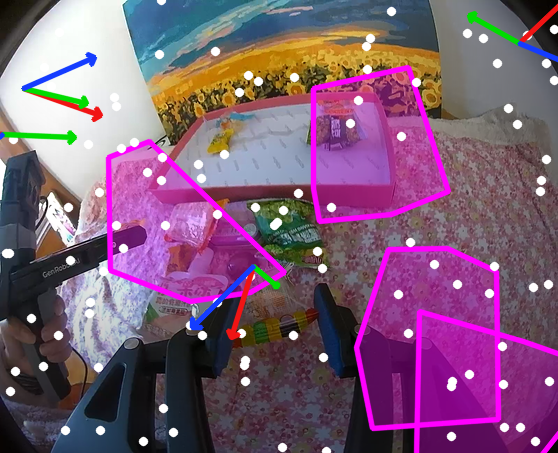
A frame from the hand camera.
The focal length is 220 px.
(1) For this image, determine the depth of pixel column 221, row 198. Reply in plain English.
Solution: About 21.3 cm from the camera.
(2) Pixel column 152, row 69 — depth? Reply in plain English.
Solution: 25.4 cm.
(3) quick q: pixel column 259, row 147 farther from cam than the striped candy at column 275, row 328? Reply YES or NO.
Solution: YES
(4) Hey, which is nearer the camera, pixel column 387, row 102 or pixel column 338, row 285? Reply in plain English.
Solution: Pixel column 338, row 285.
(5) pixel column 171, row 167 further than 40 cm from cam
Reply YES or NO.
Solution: NO
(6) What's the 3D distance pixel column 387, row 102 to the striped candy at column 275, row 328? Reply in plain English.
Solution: I'd say 30.7 cm.
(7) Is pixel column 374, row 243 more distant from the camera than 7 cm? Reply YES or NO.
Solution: YES
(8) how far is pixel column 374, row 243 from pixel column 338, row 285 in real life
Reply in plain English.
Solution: 4.6 cm
